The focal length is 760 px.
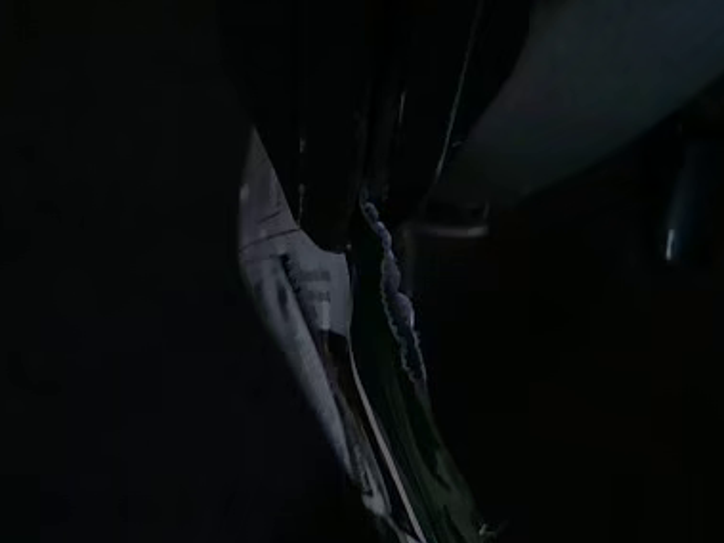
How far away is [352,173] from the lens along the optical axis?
0.285 feet

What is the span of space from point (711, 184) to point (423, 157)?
67.0cm

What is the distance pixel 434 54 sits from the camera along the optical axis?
2.99 inches

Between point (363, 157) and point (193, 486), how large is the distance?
603 mm

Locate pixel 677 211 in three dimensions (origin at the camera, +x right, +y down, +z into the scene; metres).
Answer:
(0.263, -0.049, 0.679)

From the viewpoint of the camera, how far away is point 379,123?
0.268 feet

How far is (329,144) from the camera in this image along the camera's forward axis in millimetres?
83

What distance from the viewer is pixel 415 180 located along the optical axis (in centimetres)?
9.0

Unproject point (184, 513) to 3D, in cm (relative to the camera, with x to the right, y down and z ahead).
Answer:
(-15.3, 20.9, 63.4)

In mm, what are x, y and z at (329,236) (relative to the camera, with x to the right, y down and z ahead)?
(-4, -4, 97)

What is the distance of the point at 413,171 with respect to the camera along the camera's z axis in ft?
0.29

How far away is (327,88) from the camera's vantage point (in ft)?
0.25

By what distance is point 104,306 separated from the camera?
2.072 feet

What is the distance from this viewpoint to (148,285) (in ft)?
2.09
